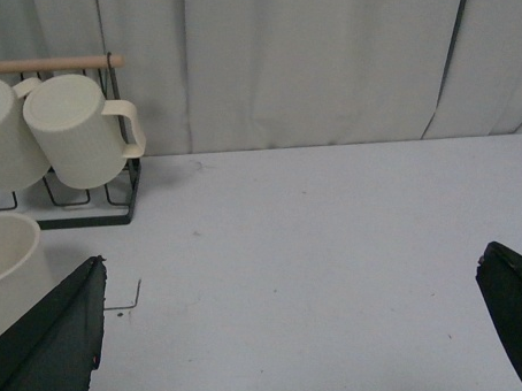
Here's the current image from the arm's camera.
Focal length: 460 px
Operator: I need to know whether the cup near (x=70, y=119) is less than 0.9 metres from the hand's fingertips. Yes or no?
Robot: yes
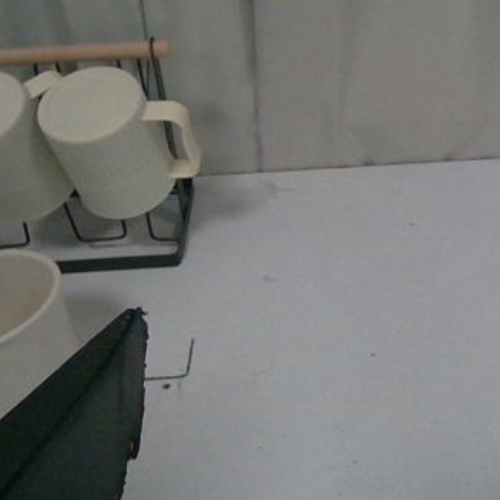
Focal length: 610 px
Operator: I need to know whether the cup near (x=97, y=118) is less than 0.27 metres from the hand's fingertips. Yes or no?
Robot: no
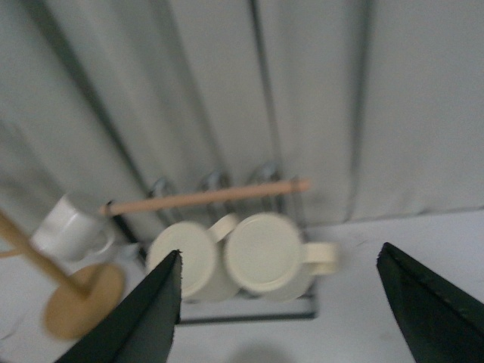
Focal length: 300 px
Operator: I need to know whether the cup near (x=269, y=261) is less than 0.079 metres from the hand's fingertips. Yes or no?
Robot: no
